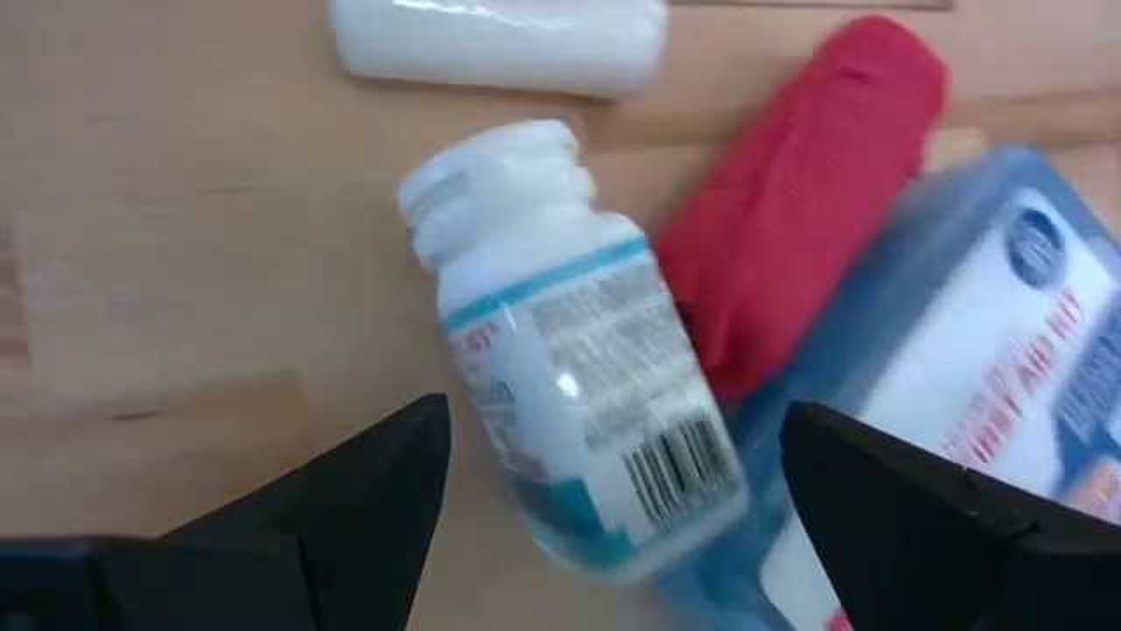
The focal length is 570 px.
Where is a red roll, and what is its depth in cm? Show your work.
Position in the image: (797, 221)
Edge pixels: (726, 152), (862, 248)
Size in the image = sqrt((862 - 726)**2 + (248 - 152)**2) = 166 px
Physical size ~ 4.1 cm
Distance = focal length * physical size / size in the image = 570 * 4.1 / 166 = 14.1 cm
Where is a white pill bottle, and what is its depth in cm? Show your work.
Position in the image: (570, 418)
Edge pixels: (483, 134), (661, 567)
Size in the image = sqrt((661 - 483)**2 + (567 - 134)**2) = 468 px
Physical size ~ 8.4 cm
Distance = focal length * physical size / size in the image = 570 * 8.4 / 468 = 10.2 cm
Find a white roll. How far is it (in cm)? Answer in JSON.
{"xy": [500, 41], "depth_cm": 13.6}
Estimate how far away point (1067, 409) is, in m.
0.140
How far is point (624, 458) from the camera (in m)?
0.098
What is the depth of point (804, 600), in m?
0.116
